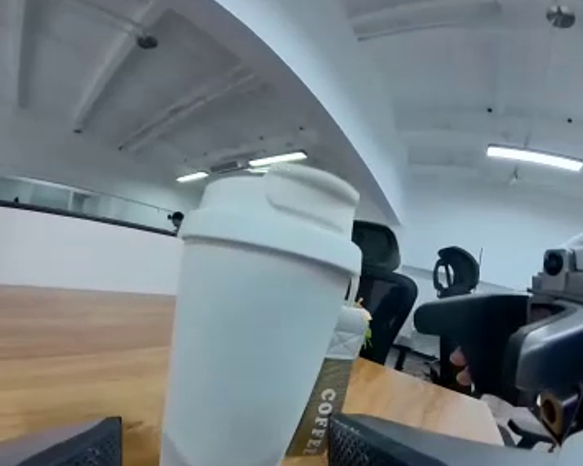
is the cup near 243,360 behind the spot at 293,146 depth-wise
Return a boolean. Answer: False
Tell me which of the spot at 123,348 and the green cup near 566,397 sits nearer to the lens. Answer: No green cup visible.
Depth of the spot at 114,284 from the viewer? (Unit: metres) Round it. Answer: 0.7
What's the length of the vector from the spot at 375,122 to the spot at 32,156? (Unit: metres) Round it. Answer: 6.6
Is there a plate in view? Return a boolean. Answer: False
